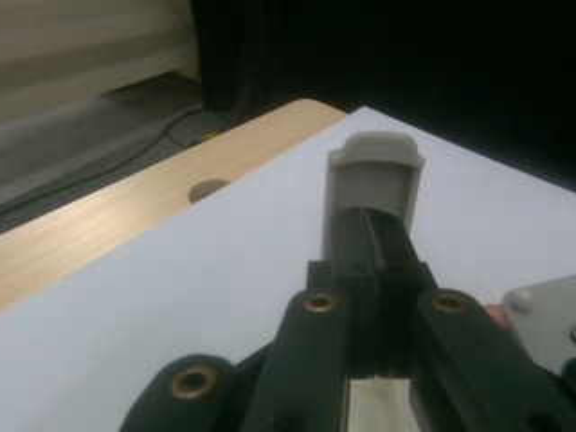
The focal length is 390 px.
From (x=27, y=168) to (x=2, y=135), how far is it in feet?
0.83

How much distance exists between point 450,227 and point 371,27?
2.237 feet

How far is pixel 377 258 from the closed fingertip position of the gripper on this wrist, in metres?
0.02

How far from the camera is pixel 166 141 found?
1605mm

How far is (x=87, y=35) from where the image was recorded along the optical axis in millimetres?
1301

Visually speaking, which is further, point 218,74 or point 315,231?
point 218,74

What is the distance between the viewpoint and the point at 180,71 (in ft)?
6.38

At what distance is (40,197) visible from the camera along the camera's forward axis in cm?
134.5

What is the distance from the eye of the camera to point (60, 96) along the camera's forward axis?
1.33 metres

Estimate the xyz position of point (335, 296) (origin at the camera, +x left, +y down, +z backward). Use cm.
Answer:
(-0.9, 1.5, -7.5)

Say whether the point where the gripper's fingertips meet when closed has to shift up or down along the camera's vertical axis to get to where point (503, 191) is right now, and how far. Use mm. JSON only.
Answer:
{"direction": "up", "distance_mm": 34}

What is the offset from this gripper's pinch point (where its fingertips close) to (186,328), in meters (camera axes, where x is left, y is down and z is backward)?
(0.088, 0.068, -0.158)

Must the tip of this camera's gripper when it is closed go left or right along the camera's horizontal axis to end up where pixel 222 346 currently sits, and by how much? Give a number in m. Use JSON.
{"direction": "left", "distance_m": 0.063}

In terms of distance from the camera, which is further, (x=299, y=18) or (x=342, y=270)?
(x=299, y=18)

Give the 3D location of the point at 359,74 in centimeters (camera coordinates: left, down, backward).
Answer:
(-17.7, -35.0, -95.5)

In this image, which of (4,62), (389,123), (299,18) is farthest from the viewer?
(4,62)

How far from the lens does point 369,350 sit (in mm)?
79

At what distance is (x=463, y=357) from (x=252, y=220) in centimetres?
30.1

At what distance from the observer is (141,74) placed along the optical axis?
4.924 feet

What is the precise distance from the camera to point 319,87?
1.10 metres

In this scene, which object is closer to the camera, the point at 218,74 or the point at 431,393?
the point at 431,393

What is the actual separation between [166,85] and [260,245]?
1827mm

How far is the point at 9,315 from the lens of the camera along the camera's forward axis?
0.28 metres

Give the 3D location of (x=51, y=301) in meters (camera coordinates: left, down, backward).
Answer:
(0.163, 0.059, -0.285)

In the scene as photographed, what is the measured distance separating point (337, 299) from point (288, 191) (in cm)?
31.2

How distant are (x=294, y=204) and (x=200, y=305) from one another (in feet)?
0.43

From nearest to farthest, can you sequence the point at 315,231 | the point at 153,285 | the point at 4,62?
the point at 153,285 → the point at 315,231 → the point at 4,62
